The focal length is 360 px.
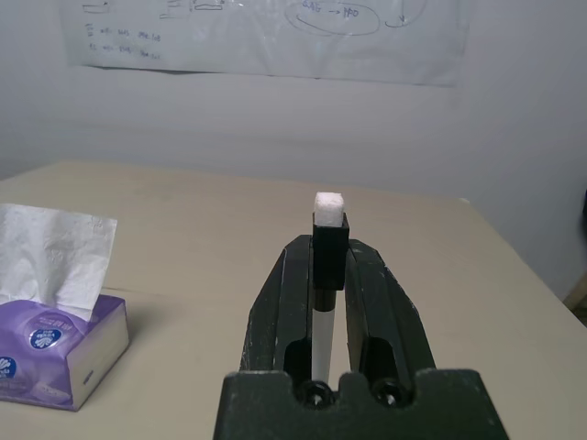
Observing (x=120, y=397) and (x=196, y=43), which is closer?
(x=120, y=397)

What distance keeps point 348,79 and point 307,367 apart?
1365mm

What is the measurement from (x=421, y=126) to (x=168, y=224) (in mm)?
1028

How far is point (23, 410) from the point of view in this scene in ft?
1.06

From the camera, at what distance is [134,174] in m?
1.03

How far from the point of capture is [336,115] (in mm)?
1372

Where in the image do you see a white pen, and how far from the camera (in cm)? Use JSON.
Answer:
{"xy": [321, 334], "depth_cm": 13.9}

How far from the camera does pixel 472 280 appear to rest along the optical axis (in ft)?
1.95

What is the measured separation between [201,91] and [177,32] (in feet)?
0.72

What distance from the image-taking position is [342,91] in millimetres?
1336

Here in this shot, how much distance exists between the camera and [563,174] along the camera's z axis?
4.451 feet

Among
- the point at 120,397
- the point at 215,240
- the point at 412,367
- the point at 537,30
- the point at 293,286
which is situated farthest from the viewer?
the point at 537,30

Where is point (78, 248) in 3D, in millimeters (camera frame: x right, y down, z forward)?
(-204, 30, 349)

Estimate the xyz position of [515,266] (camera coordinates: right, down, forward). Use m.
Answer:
(0.413, 0.087, 0.654)

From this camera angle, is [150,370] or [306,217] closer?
[150,370]

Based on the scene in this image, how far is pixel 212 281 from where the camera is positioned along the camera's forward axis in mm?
539

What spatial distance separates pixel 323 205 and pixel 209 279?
0.45 m

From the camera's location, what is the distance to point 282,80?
1349 mm
